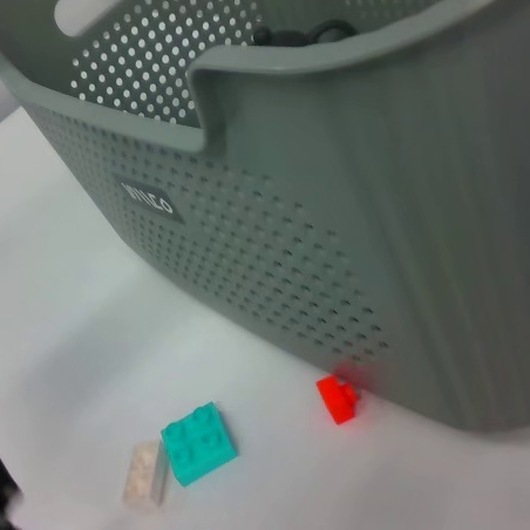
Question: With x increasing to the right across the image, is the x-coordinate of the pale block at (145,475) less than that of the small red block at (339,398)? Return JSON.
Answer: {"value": "yes"}

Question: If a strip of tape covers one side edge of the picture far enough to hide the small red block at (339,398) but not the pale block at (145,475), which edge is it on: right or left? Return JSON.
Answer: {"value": "right"}

